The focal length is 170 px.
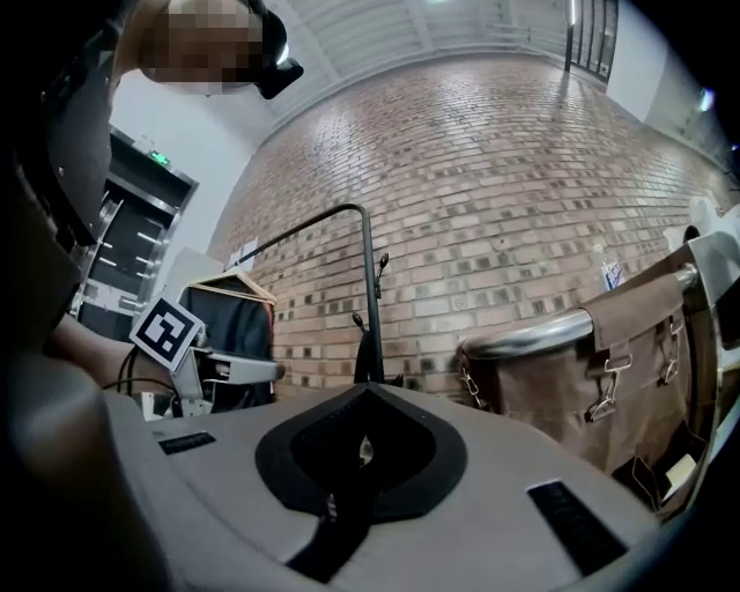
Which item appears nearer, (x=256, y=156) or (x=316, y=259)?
(x=316, y=259)

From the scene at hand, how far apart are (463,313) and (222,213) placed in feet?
11.328

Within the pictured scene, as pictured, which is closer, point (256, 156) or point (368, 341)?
point (368, 341)

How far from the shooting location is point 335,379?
0.650 metres

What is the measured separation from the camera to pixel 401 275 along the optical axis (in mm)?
664

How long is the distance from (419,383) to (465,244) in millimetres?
527

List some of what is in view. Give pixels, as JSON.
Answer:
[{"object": "black strap", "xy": [334, 520]}]

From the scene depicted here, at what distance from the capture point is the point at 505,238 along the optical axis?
1.769 ft

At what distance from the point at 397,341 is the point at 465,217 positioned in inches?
22.05

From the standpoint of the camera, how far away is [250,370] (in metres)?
0.198

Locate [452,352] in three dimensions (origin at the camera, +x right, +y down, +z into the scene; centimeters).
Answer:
(26.8, 18.6, 51.9)

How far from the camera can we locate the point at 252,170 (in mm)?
2232

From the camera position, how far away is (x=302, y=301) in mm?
835

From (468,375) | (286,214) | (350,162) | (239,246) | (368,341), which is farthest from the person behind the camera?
(239,246)

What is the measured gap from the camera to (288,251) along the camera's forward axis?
1001 mm

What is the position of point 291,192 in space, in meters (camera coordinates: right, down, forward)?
(-0.638, -0.839, 1.241)

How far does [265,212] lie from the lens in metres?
1.344

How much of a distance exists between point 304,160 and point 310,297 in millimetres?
1490
